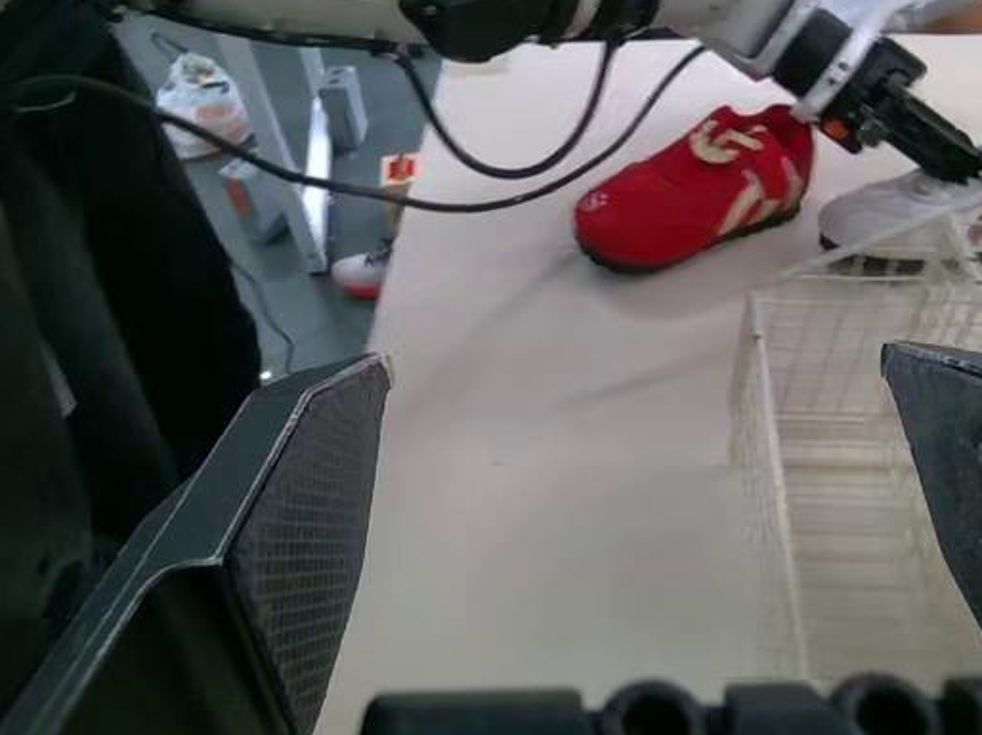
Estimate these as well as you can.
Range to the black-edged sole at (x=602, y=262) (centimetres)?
42.8 cm
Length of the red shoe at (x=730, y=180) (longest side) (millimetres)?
149 mm
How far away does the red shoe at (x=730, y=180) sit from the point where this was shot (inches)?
16.5 in
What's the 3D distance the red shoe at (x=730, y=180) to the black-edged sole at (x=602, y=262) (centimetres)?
8.5 cm
